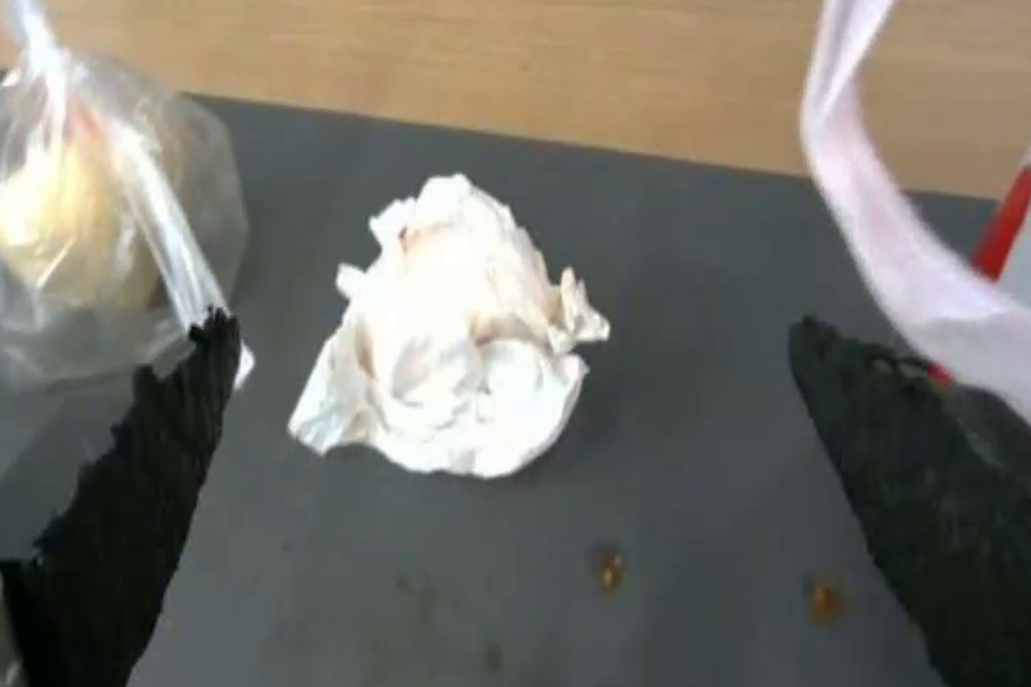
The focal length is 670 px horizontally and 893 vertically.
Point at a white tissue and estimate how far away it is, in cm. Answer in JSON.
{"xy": [450, 370], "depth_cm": 24.5}
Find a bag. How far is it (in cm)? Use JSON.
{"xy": [96, 227], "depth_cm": 24.6}
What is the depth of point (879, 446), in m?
0.10
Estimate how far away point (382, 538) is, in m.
0.23
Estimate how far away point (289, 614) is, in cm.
22.2
